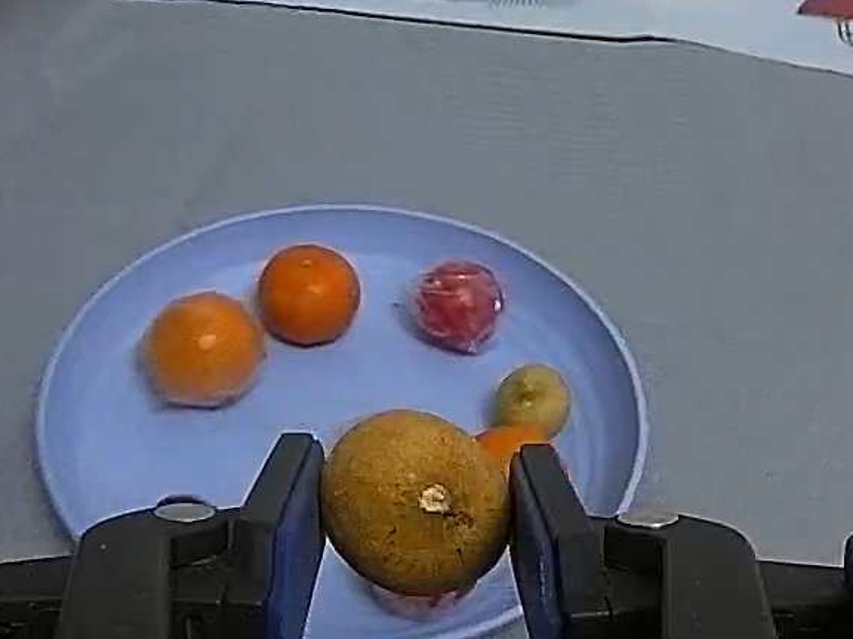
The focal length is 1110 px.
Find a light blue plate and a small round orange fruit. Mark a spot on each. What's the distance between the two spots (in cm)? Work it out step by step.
Light blue plate: at (113, 447), depth ≈ 35.4 cm
Small round orange fruit: at (203, 348), depth ≈ 36.1 cm
Gap in the image plane ≈ 4.5 cm
Depth gap = 36.1 − 35.4 = 0.7 cm
Distance = √(gap in the image plane² + depth gap²) = √(4.5² + 0.7²) = 4.6 cm
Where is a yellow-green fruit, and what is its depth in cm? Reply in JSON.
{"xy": [532, 401], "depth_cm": 35.6}
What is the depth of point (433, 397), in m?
0.379
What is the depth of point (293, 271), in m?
0.395
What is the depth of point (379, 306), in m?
0.412
